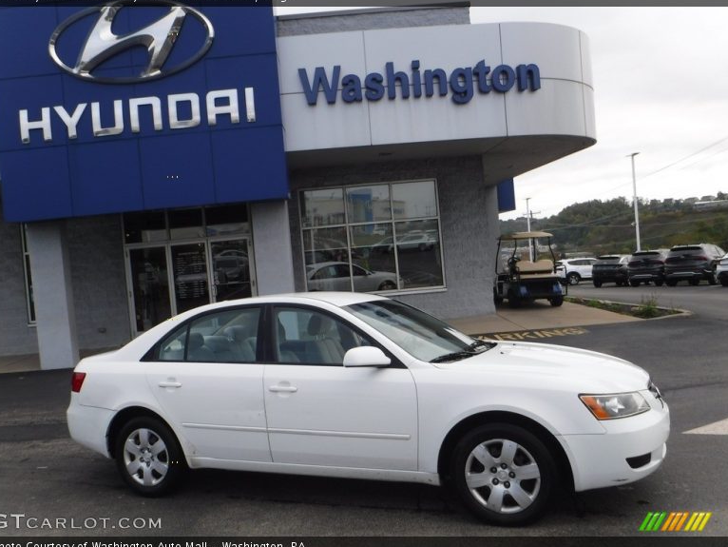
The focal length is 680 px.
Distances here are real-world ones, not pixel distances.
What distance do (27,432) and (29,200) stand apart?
19.5 ft

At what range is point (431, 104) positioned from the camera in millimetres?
13228

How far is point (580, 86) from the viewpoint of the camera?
13945 millimetres

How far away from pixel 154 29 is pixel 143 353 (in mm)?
8973

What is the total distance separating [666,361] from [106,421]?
7699 mm

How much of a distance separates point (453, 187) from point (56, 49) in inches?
348

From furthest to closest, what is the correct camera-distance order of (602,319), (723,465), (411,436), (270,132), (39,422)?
1. (602,319)
2. (270,132)
3. (39,422)
4. (723,465)
5. (411,436)

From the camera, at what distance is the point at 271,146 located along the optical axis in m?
12.3

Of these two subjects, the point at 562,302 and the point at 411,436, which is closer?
the point at 411,436

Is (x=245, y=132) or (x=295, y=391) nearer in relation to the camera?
(x=295, y=391)

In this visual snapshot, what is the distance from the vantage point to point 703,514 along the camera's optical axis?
4402mm

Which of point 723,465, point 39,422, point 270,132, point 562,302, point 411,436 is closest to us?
point 411,436

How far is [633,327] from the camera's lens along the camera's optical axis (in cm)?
1299

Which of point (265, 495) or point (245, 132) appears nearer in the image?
point (265, 495)

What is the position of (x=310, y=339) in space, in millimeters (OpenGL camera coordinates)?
(-393, -479, -4971)

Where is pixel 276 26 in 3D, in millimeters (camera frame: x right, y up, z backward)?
(-1822, 5119, -14066)

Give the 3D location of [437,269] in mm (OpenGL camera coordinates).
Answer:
(1745, 91, -16158)

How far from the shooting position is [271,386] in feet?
15.9

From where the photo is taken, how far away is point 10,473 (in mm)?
6221

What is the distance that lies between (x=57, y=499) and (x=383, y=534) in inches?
108

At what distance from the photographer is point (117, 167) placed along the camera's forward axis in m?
12.4

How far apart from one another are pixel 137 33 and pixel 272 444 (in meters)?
10.1

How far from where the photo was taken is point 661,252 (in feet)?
97.4
